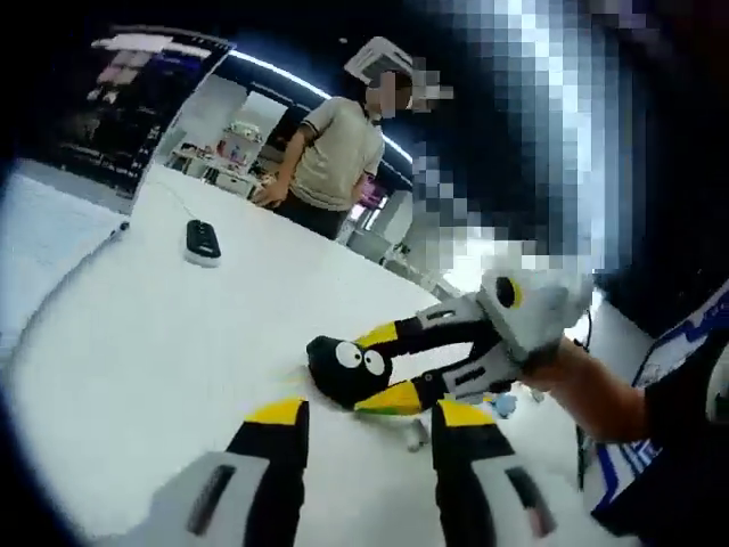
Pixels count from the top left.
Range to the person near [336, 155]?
89.3cm
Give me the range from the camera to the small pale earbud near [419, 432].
16.5cm
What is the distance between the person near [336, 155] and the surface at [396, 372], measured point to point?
92.2cm
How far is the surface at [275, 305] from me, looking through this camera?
24.5cm
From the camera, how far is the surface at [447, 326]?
19.9cm
